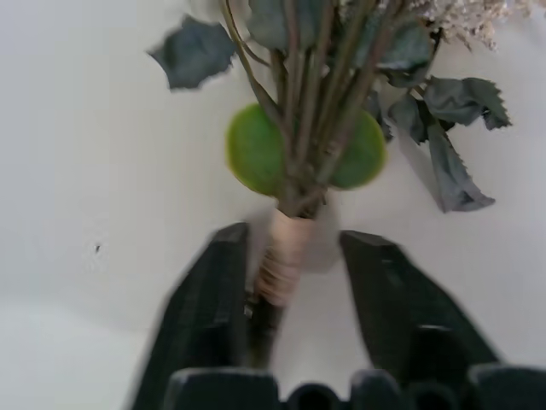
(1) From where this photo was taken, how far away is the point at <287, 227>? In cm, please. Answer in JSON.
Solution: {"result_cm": 9.7}
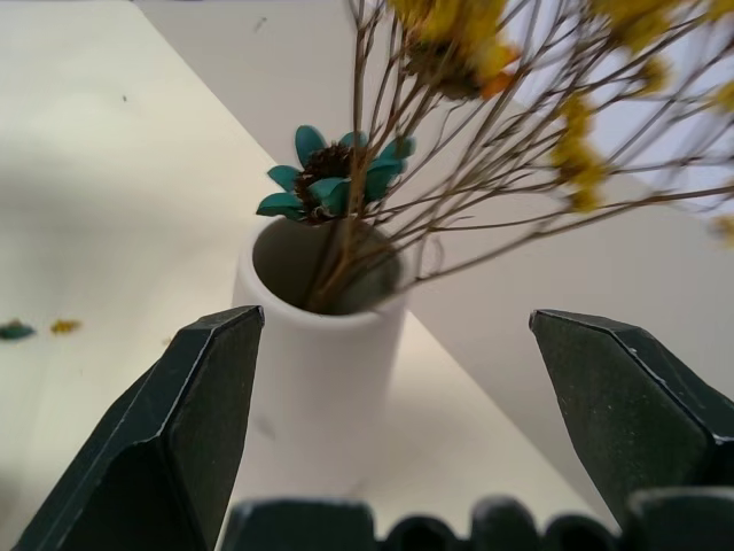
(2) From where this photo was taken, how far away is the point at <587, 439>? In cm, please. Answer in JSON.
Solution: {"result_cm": 8.1}
